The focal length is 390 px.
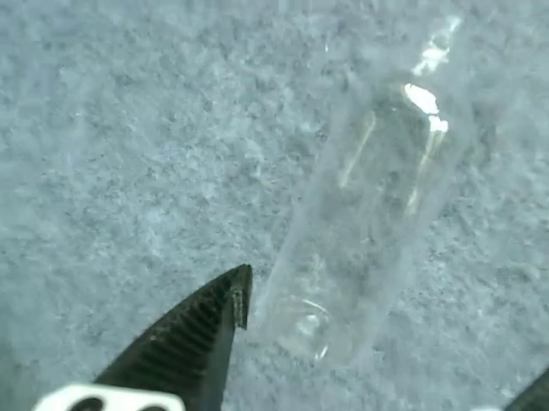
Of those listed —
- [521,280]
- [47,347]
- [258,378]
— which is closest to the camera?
[521,280]

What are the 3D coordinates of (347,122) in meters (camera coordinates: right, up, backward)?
(0.025, 0.032, -0.149)

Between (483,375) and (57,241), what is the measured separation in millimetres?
188

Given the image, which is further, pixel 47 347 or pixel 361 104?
pixel 47 347

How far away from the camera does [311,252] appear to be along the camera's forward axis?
0.509ft

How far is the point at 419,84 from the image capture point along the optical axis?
14.3 centimetres

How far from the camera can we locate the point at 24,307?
7.33 inches

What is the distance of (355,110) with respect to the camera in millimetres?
148

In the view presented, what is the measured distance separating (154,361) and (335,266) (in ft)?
0.28

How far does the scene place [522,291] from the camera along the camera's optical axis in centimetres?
14.0

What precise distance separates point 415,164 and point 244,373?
0.11m

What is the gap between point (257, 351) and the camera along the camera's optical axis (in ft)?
0.53

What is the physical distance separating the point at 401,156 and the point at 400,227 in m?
0.03

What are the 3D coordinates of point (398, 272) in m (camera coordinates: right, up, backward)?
(0.044, -0.026, -0.149)

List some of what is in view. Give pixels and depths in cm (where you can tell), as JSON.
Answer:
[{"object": "clear bottle", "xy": [369, 215]}, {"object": "desk", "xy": [129, 128], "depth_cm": 16.8}]

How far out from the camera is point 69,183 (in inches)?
6.92

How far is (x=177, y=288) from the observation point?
0.553 feet

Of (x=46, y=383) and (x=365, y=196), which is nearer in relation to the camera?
(x=365, y=196)
